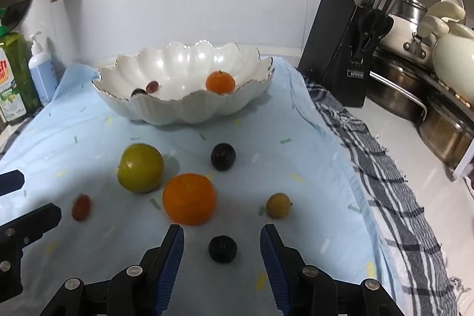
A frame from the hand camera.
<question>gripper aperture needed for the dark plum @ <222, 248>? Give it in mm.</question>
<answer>approx. 22 millimetres</answer>
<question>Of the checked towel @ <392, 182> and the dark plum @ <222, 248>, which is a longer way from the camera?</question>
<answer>the checked towel</answer>
